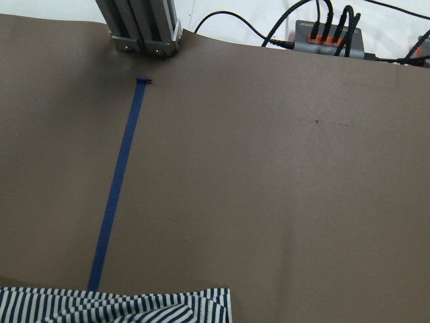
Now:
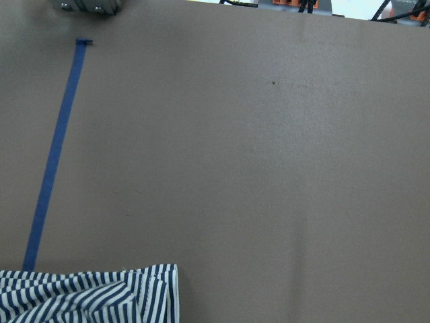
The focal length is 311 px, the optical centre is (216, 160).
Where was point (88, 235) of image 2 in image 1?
[148, 259]
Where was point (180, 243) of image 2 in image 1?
[232, 269]
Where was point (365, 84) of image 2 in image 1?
[402, 124]
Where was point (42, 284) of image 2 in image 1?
[109, 305]
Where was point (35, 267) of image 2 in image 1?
[99, 288]
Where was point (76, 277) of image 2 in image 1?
[140, 298]
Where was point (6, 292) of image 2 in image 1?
[78, 311]
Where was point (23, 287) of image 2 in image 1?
[93, 307]
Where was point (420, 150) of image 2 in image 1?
out of view
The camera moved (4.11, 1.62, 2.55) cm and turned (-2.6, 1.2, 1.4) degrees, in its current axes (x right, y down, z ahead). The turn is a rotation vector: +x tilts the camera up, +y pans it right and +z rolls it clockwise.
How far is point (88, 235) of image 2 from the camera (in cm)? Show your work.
Same point in image 1: (148, 259)
Lens distortion: small
With the camera's turn undone = (148, 259) rotated by (2.6, -1.2, -1.4) degrees = (144, 246)
Disparity in x = 144 - 88 = 56 px
Pixels from centre = 144 - 216 = -72 px
Depth = (focal length × move right - pixels from centre × move ahead) / disparity = (311 × 4.11 - (-72) × 2.55) / 56 = (1278.21 - (-183.6)) / 56 = 1461.81 / 56 = 26.1 cm
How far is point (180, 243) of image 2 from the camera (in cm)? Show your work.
Same point in image 1: (232, 269)
Lens distortion: small
With the camera's turn undone = (232, 269) rotated by (2.6, -1.2, -1.4) degrees = (228, 253)
Disparity in x = 228 - 180 = 48 px
Pixels from centre = 228 - 216 = 12 px
Depth = (focal length × move right - pixels from centre × move ahead) / disparity = (311 × 4.11 - 12 × 2.55) / 48 = (1278.21 - 30.6) / 48 = 1247.61 / 48 = 26.0 cm
